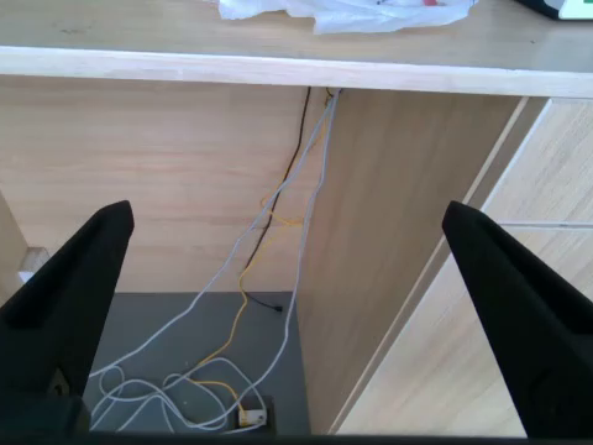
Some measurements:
distance camera the point at 142,119
No need to be exact. Tell me briefly. Looks like 80 centimeters.
Tell me the distance from the viewpoint to the point at 420,214. No need to be exact. Tell me briefly. Estimated at 49 centimeters.
Next, the distance between the point at 328,278 and the point at 142,119. No need to be exact. Answer in a sentence. That's roughly 51 centimeters.
What is the distance between the point at 231,302 and the point at 575,228, measured point to point? No need to be exact. Answer in a sentence. That's roughly 91 centimeters.
How far is the point at 325,372 to the point at 172,48? No need to be exact. Tell me briefly. ~78 centimeters
Where along the depth axis is the point at 575,228, counting from the camera? No need to be exact. Tell me briefly. Looks like 46 centimeters.
Say whether the point at 325,372 is located less than 200 centimeters from the camera that shot this. (yes/no) yes
